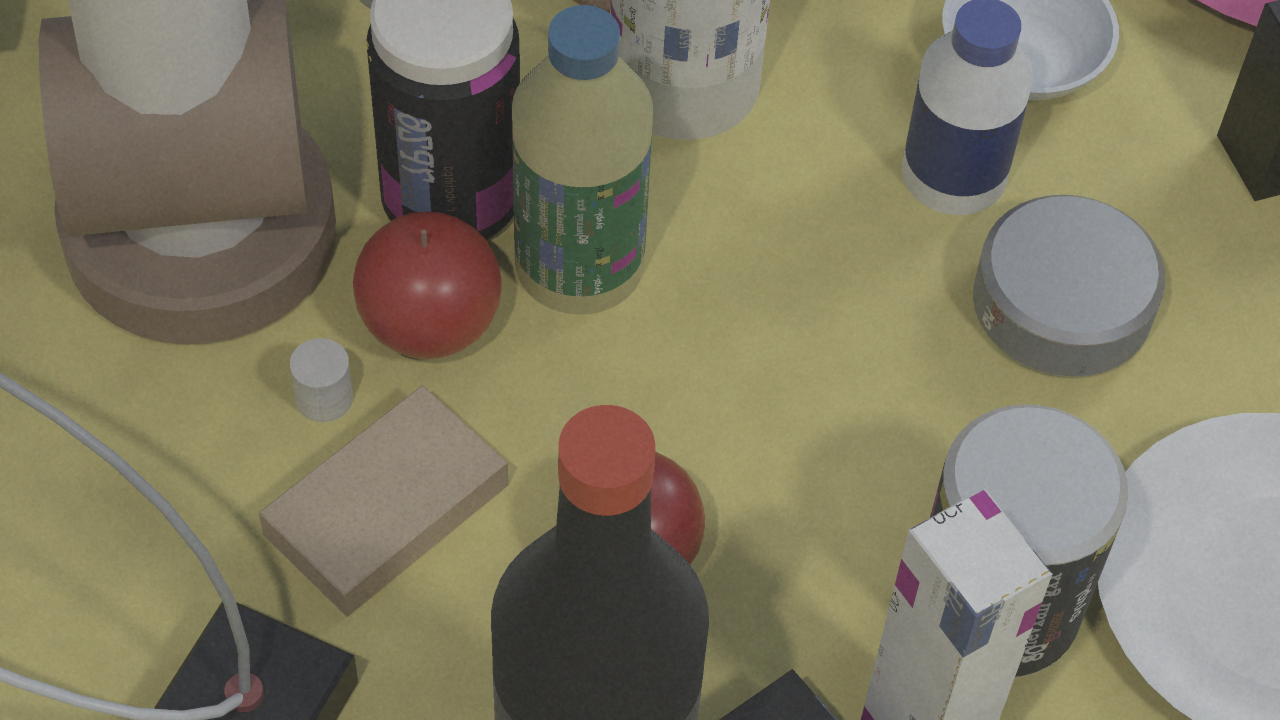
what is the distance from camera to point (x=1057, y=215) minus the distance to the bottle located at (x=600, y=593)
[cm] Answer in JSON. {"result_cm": 34.1}
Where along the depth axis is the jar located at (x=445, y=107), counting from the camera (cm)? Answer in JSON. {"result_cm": 107.1}
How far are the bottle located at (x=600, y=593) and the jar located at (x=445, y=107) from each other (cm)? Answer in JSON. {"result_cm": 33.5}
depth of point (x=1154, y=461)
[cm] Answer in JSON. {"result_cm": 109.6}
